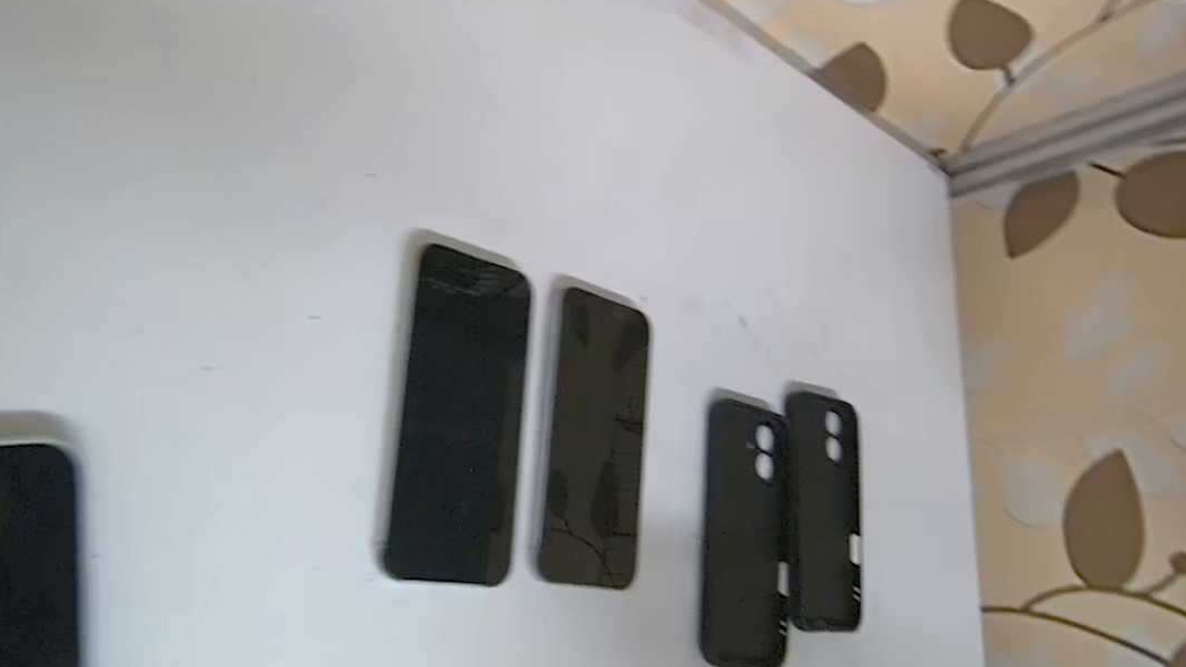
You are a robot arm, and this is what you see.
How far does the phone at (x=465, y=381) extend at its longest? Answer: About 5.7 inches.
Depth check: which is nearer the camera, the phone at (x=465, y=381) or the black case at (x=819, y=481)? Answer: The phone.
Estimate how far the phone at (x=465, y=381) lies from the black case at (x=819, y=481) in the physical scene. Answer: About 11.7 inches.
